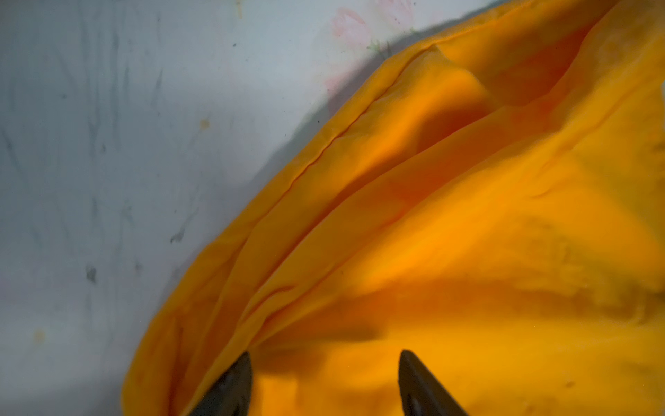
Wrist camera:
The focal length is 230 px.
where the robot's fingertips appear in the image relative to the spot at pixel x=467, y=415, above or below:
Above
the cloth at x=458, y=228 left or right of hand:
Right
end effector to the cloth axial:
5.7 cm
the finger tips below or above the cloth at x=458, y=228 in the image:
Below
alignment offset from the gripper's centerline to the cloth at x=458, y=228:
Right: 7.9 cm, then up: 2.6 cm
